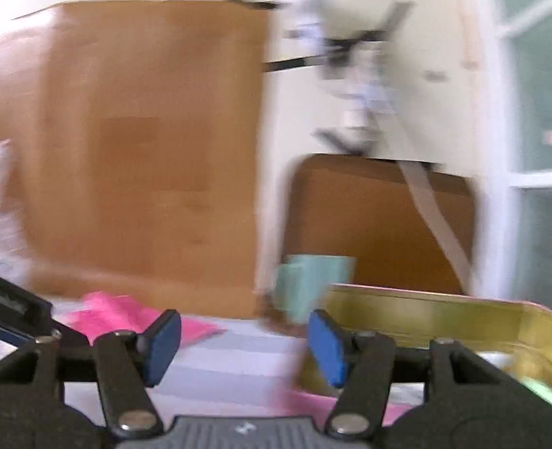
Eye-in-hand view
**The pink cloth at pixel 121,314 is how far from the camera?**
40.1cm

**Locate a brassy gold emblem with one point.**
not in frame

